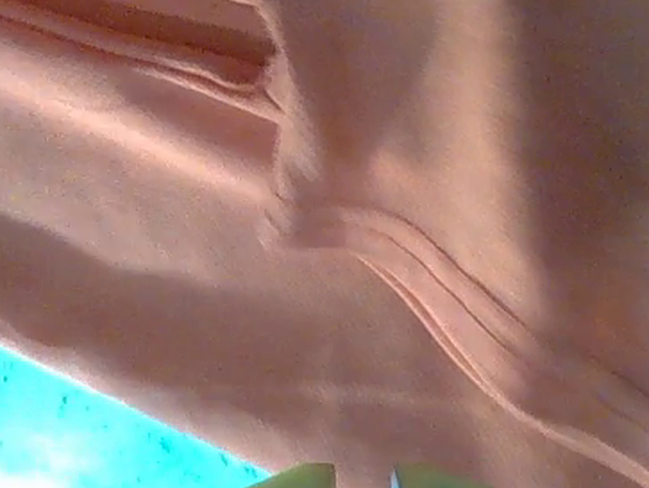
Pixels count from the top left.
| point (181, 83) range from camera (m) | 0.159 |
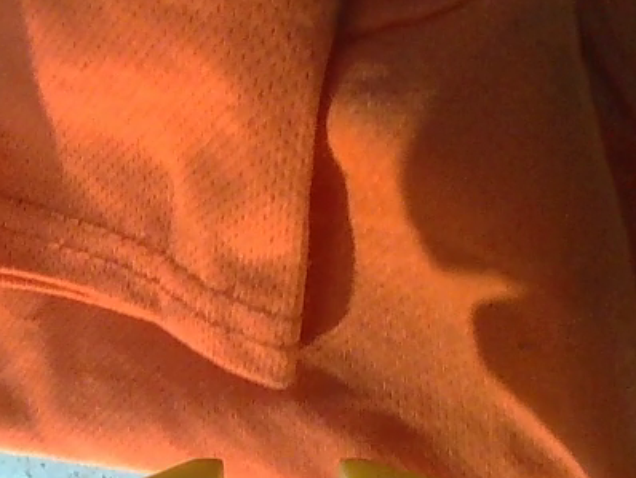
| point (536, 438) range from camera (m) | 0.090 |
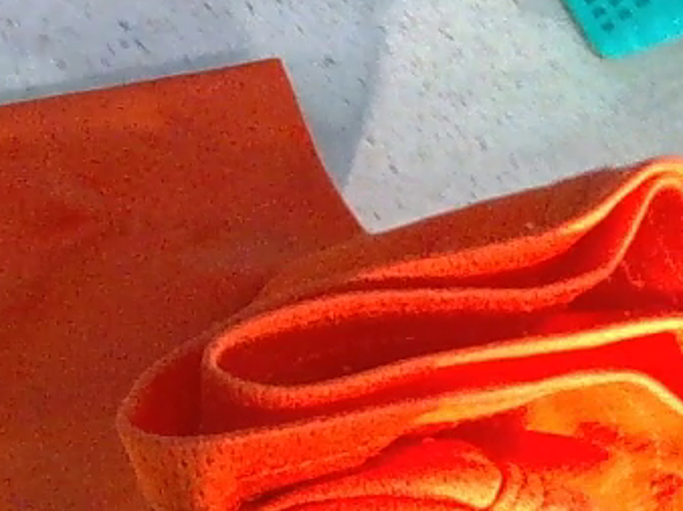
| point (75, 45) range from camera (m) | 0.305 |
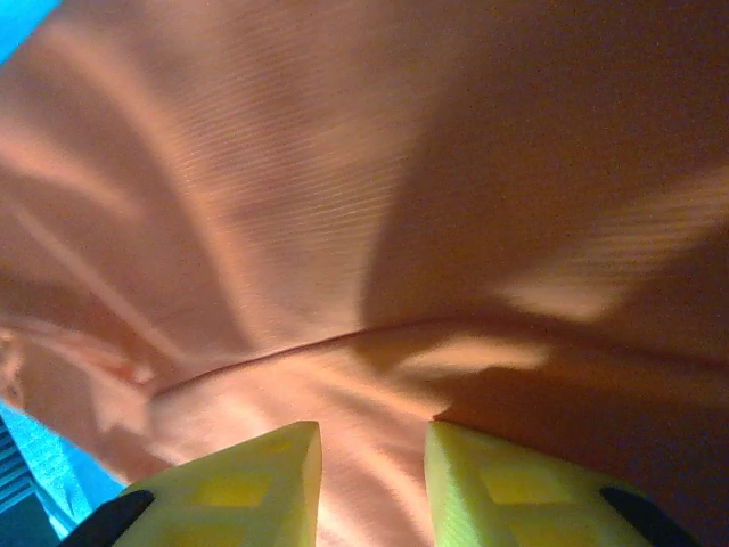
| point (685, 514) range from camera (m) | 0.073 |
